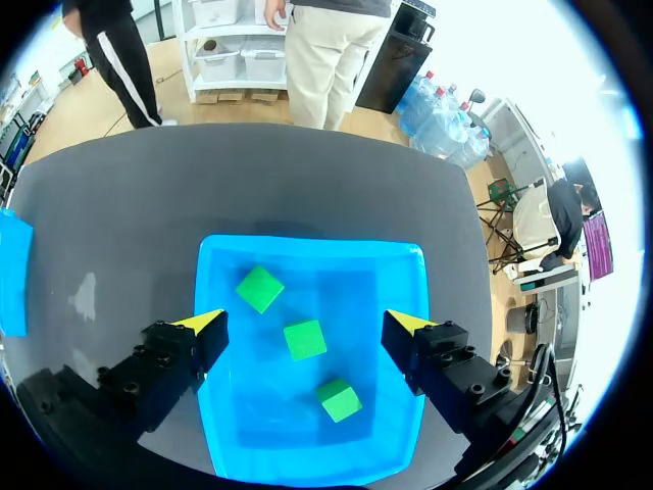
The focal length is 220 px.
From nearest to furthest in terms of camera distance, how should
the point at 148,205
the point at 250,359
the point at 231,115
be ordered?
the point at 250,359
the point at 148,205
the point at 231,115

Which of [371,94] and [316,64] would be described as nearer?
[316,64]

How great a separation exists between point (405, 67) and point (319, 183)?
134.2 centimetres

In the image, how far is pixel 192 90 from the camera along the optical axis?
3.237 ft

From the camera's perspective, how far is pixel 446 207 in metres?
0.274

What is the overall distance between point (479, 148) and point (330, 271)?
4.602 feet

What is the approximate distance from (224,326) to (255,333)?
86mm

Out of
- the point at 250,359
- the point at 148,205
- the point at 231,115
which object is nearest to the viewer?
the point at 250,359

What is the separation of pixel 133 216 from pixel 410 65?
4.961 feet

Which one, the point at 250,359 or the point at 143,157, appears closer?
the point at 250,359

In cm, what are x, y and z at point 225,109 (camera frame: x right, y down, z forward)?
(-55.5, -81.8, 111.1)

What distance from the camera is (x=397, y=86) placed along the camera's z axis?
3.577 feet

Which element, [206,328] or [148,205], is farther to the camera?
[148,205]

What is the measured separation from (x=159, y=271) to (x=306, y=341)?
0.163 metres

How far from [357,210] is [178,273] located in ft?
0.675

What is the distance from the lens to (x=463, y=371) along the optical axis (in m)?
0.050

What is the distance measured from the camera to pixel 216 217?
209 mm

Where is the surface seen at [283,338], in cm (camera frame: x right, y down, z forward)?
(-2.8, 9.2, 18.4)

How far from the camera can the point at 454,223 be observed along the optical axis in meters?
0.270

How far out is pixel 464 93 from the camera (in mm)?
1048

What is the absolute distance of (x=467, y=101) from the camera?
3.420ft

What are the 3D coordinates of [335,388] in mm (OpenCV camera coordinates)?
(19, 135, 160)

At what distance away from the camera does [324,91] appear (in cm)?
67.3
